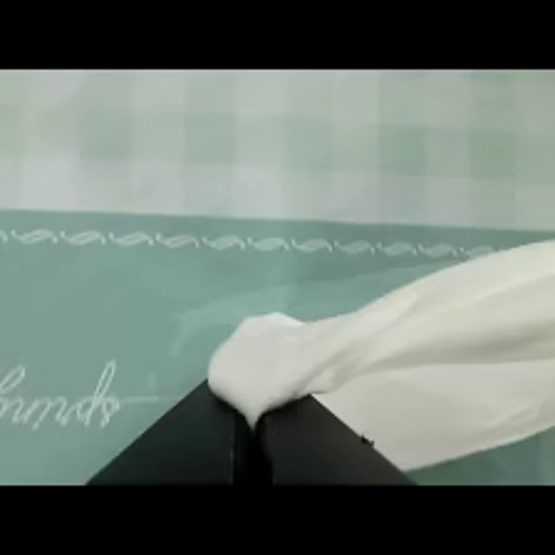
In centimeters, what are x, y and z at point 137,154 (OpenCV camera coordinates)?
(-9.4, -10.3, 46.2)

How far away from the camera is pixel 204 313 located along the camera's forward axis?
1.500 feet

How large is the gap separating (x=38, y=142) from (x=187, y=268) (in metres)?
0.15

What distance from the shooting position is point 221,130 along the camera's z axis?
47.3 centimetres

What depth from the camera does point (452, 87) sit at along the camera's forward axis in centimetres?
50.3

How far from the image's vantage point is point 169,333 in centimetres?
45.3

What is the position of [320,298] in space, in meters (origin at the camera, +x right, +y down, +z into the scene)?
(0.049, 0.009, 0.471)

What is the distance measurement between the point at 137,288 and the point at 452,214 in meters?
0.26

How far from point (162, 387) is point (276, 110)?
9.35 inches

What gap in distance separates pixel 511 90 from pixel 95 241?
0.37 meters

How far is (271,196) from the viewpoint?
474 millimetres

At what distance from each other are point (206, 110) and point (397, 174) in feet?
0.54

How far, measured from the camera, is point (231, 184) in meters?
0.47

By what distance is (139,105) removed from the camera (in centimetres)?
46.5

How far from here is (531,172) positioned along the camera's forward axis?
0.51m

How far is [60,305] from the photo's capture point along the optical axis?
0.44m

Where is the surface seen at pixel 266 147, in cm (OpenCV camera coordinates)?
(0.6, -11.2, 47.7)

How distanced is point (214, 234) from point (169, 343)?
91 millimetres
